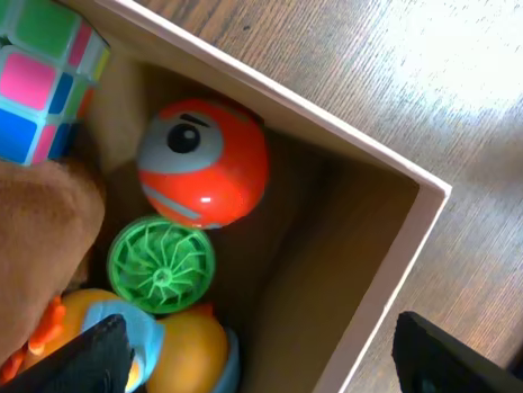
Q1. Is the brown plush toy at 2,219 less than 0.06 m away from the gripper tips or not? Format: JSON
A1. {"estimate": false}

